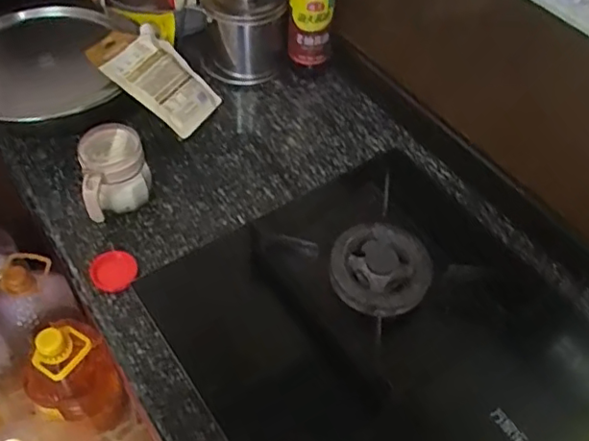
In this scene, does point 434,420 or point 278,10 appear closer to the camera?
point 434,420

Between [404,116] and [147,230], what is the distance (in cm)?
48.1

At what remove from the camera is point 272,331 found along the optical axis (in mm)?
893

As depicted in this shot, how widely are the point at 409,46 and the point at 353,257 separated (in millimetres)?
401

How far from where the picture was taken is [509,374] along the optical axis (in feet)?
2.243

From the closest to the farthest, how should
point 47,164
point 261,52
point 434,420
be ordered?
point 434,420
point 47,164
point 261,52

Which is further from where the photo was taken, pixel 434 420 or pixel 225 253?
pixel 225 253

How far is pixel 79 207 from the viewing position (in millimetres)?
816

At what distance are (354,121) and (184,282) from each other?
15.29 inches

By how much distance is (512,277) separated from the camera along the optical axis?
71.5 centimetres

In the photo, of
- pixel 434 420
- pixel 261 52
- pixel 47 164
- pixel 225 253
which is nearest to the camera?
pixel 434 420

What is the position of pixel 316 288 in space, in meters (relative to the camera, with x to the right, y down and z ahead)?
(0.032, 0.098, 0.856)

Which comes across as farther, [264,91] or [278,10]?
[264,91]

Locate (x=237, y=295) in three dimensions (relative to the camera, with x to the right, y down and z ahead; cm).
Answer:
(-8.1, 10.6, 84.5)

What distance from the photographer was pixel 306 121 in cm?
97.4

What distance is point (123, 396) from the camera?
134.4 cm

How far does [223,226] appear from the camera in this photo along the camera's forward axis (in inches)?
32.09

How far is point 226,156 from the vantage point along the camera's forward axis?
919 mm

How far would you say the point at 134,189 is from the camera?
812 millimetres

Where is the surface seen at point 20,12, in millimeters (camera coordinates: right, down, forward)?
(-426, -323, 925)

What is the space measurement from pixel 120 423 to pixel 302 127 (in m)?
0.832

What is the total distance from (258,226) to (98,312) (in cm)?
22.8

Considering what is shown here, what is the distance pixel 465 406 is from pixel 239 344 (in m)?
0.354
